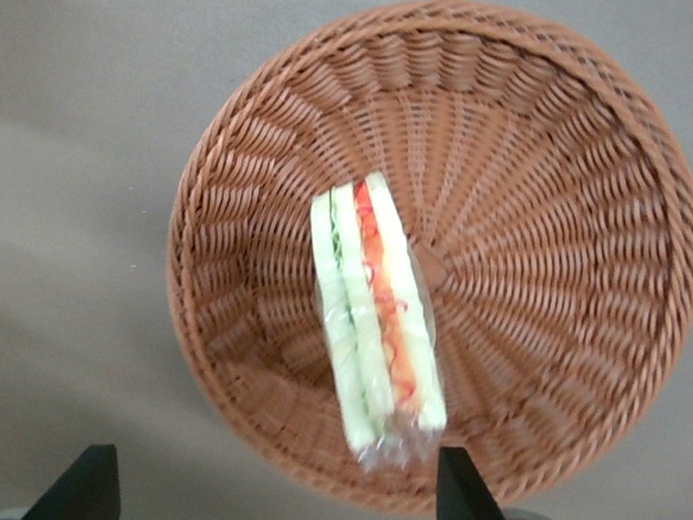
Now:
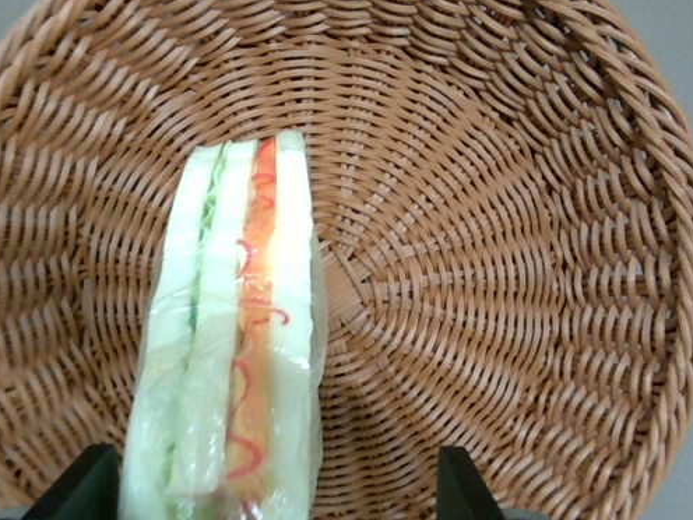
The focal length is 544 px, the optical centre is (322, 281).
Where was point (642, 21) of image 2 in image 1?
[618, 9]
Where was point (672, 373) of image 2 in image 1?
[674, 279]
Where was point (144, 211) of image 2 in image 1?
[286, 247]
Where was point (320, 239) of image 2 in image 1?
[409, 237]
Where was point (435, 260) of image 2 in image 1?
[492, 231]
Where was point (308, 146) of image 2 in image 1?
[387, 177]
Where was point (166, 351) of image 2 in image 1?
[343, 342]
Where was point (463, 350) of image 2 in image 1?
[525, 288]
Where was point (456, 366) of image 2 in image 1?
[522, 301]
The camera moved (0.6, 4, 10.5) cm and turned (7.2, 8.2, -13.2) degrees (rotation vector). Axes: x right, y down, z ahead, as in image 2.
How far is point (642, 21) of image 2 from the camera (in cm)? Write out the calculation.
In image 1: (618, 9)
Lens distortion: small
With the camera's turn undone = (618, 9) rotated by (-7.2, -8.2, 13.2) degrees = (554, 161)
Parallax in y = 161 - 21 = 140 px
Pixels from centre = 161 - 281 = -120 px
Depth = (focal length × move down - pixels from centre × move ahead) / parallax = (544 × 4 - (-120) × 10.5) / 140 = (2176 - (-1260)) / 140 = 3436 / 140 = 24.5 cm
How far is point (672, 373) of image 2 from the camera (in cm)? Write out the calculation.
In image 1: (674, 279)
Lens distortion: small
With the camera's turn undone = (674, 279) rotated by (-7.2, -8.2, 13.2) degrees = (562, 412)
Parallax in x = 562 - 672 = -110 px
Pixels from centre = 562 - 322 = 240 px
Depth = (focal length × move right - pixels from centre × move ahead) / parallax = (544 × 0.6 - 240 × 10.5) / (-110) = (326.4 - 2520) / (-110) = -2193.6 / (-110) = 19.9 cm
